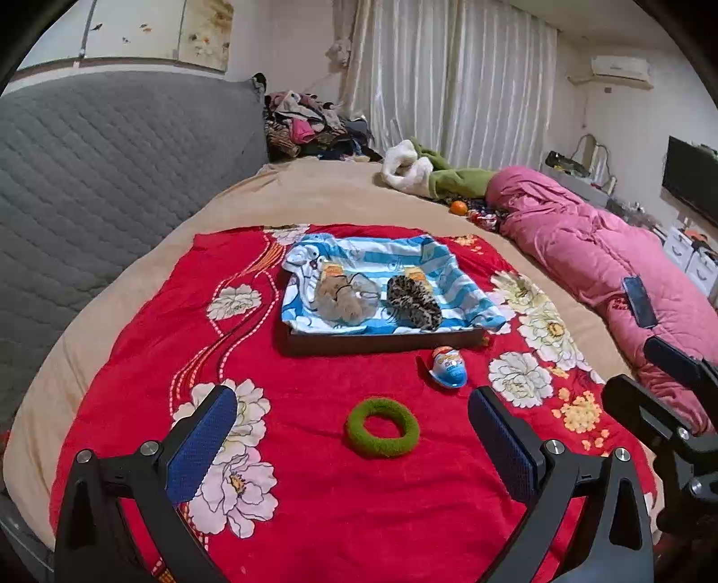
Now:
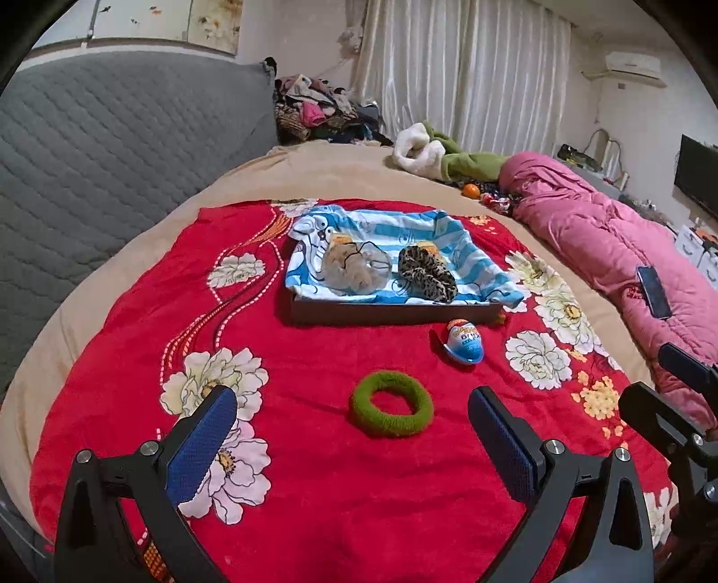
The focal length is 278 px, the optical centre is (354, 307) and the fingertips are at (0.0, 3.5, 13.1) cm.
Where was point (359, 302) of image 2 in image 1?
[350, 334]
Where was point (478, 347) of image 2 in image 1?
[461, 373]
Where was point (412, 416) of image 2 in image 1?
[400, 439]
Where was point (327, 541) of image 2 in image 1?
[328, 549]
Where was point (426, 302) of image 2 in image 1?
[412, 331]
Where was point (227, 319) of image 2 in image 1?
[228, 351]
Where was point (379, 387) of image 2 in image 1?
[370, 413]
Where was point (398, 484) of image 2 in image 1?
[390, 498]
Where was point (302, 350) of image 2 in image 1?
[299, 381]
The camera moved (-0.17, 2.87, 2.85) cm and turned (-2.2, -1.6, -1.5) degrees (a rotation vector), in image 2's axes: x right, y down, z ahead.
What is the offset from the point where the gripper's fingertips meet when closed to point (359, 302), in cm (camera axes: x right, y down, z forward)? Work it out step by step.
In image 1: (350, 334)
Lens distortion: small
Corrected for the turn = (350, 334) rotated by (2.2, 1.6, 1.5) degrees = (357, 323)
Shift in y = 323 - 302 = 21 px
Pixels from centre = 323 - 307 = 16 px
Depth = (focal length * move down - pixels from centre * move ahead) / shift = (278 * 2.87 - 16 * 2.85) / 21 = (797.86 - 45.6) / 21 = 752.26 / 21 = 35.8 cm
Right of the camera: about 0.6 cm
Down from the camera: about -0.5 cm
Offset = (right, down, depth) - fingertips = (0.6, -0.5, 35.8) - (0.0, 3.5, 13.1) = (0.6, -4.0, 22.7) cm
Between the fingers? no
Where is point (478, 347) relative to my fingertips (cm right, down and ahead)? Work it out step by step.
In image 1: (461, 373)
Lens distortion: too large to triangulate
Depth by eye: about 30.5 cm
Right of the camera: about 14.7 cm
Down from the camera: about 4.9 cm
Offset = (right, down, depth) - fingertips = (14.7, 4.9, 30.5) - (0.0, 3.5, 13.1) = (14.7, 1.4, 17.4) cm
Between the fingers? no
